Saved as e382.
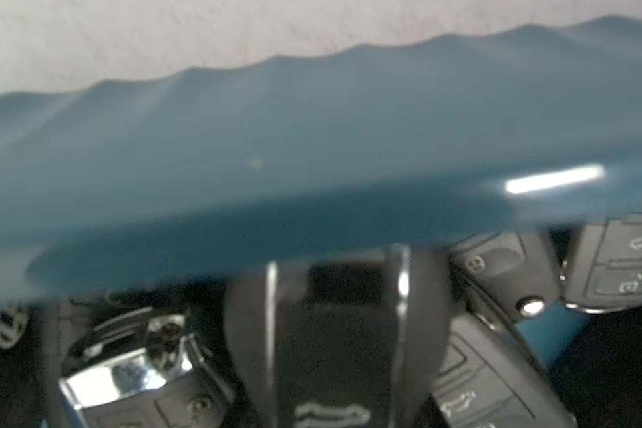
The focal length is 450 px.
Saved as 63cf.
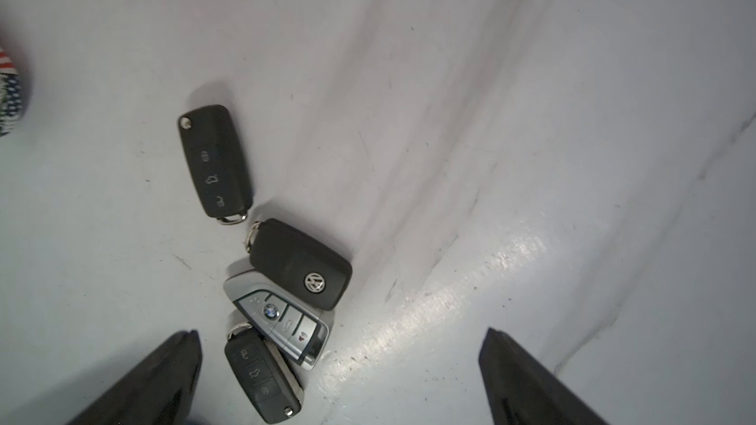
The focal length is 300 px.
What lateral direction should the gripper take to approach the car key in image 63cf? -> left
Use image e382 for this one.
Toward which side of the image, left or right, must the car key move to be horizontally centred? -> left
